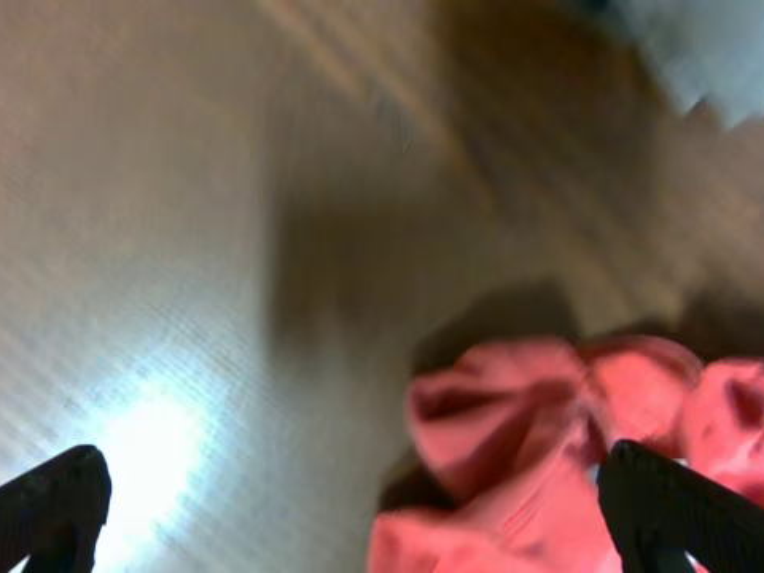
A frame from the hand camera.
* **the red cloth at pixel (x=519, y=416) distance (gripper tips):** 11.1 centimeters
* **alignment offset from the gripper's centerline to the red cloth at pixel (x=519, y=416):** right by 6.0 centimeters; down by 5.2 centimeters
